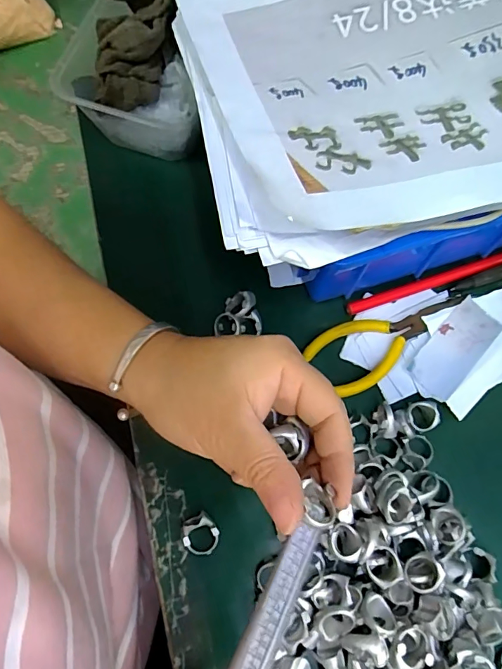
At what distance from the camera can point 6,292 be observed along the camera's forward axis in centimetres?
22.5

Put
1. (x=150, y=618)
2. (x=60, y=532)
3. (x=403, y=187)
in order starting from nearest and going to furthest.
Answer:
(x=60, y=532), (x=403, y=187), (x=150, y=618)

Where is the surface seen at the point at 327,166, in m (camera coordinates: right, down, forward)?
(0.039, -0.086, 0.226)

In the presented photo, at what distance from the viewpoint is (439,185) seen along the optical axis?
22.6 cm

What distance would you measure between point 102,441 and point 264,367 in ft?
0.39

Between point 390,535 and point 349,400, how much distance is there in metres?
0.08

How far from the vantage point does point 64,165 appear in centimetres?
125.7

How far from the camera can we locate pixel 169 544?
0.897ft

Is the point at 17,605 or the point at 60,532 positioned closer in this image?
the point at 17,605

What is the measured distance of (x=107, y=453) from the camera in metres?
0.27

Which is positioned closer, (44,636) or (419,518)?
(44,636)

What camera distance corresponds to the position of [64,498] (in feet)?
0.68

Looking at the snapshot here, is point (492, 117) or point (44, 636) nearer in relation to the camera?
point (44, 636)

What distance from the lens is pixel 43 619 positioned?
6.86 inches

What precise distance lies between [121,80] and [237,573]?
13.10 inches

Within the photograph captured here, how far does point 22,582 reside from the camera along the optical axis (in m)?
0.17

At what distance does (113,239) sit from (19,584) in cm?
24.1

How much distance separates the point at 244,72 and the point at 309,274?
0.443ft

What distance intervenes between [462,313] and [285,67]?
19.7 centimetres

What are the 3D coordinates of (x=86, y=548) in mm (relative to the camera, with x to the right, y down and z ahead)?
(-85, 111, 229)

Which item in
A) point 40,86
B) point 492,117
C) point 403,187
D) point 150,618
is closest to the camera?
point 403,187

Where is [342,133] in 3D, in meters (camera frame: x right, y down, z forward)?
(0.049, -0.108, 0.238)

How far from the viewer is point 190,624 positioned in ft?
0.86
